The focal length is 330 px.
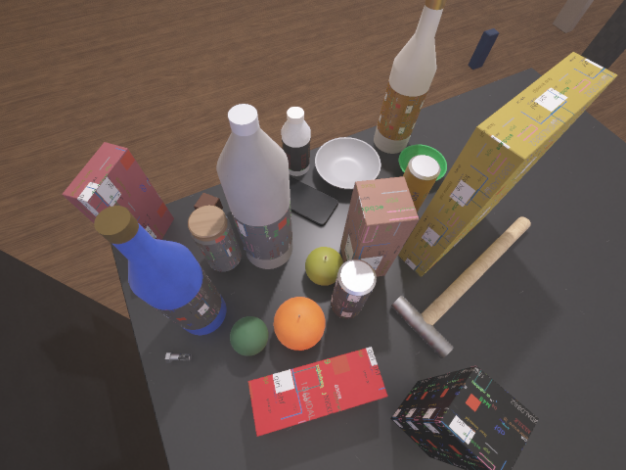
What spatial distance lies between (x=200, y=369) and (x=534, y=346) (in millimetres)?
541

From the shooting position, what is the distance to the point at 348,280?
444 millimetres

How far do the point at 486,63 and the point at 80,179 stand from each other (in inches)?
90.33

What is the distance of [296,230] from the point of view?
2.071 feet

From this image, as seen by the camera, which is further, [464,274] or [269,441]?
[464,274]

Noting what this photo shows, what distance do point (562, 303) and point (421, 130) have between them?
44.8cm

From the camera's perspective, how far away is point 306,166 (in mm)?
682

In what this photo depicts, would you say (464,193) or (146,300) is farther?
(464,193)

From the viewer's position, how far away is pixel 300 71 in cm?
191.6

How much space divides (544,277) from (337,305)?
0.39 metres

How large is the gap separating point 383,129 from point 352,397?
50.9cm

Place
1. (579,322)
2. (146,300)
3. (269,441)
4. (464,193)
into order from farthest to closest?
(579,322)
(269,441)
(464,193)
(146,300)

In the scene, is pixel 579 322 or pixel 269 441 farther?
pixel 579 322

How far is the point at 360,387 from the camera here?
1.459ft

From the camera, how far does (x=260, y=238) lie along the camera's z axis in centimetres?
48.7

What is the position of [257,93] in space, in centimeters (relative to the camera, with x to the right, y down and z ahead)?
(-30.5, -78.0, 181.9)

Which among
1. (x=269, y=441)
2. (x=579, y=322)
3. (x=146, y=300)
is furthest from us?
(x=579, y=322)

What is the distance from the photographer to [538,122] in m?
0.34

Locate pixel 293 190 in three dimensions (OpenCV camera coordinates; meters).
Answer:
(-0.038, -0.090, 0.665)

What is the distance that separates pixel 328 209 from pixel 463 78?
1763 mm

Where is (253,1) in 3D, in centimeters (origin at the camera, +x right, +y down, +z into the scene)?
(-40.4, -159.3, 225.1)

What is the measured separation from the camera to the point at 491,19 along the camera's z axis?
7.329 feet

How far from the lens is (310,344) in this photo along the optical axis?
485 millimetres
